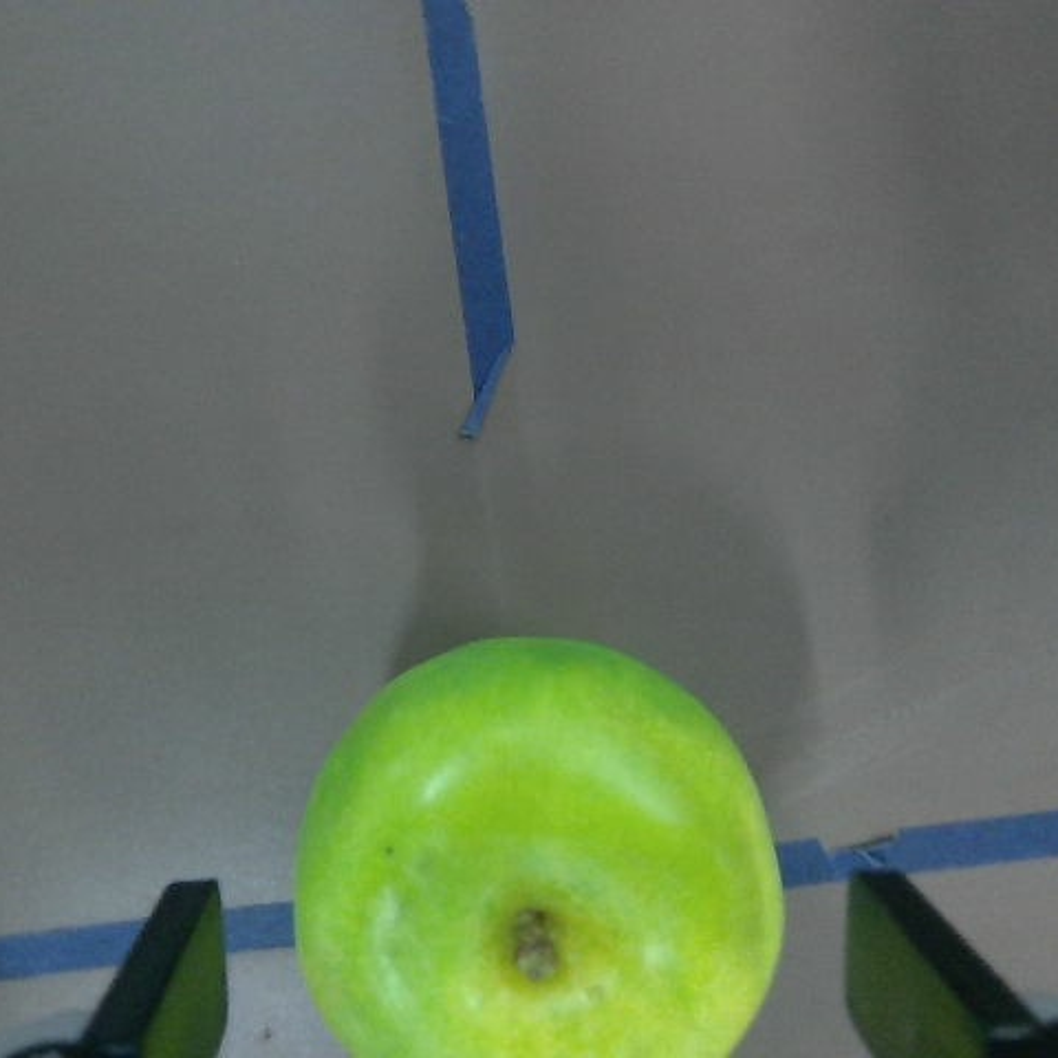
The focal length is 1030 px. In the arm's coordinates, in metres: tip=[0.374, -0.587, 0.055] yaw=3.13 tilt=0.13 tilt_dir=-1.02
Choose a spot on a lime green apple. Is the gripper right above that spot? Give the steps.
Lime green apple: pixel (538, 871)
Where the gripper would land: (527, 898)
Gap right in the image ≈ 0.002 m
Gap up in the image ≈ 0.006 m
Image right, in the arm's axes = (cos(yaw), sin(yaw)) = (cos(3.13), sin(3.13)) = (-1.000, 0.012)
Image up, in the arm's axes = (-sin(yaw), cos(yaw)) = (-0.012, -1.000)
Move = gap right · image right + gap up · image up = 0.002 · (-1.000, 0.012) + 0.006 · (-0.012, -1.000) = (-0.002, -0.006) m
New position = tip + move = (0.374, -0.587) + (-0.002, -0.006) = (0.372, -0.593) m
Length of the move = √((-0.002)² + (-0.006)²) = 0.006 m
Lined up (within 0.02 m)? 0.006 < 0.02, so yes
